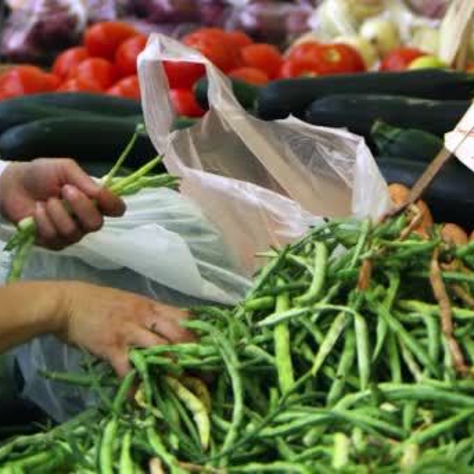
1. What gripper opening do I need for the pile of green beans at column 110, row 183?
0.04 meters
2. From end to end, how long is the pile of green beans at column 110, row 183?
0.15 meters
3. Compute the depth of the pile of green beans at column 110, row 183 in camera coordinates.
1.52 meters
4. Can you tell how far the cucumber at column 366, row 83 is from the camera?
2.32 meters
